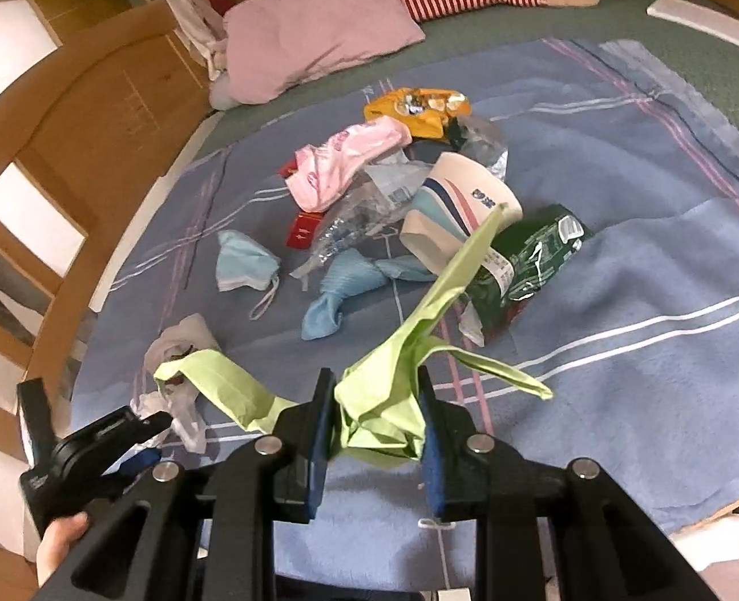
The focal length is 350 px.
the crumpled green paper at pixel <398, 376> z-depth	4.3 inches
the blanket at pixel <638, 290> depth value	8.0 inches
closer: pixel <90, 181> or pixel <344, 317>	pixel <344, 317>
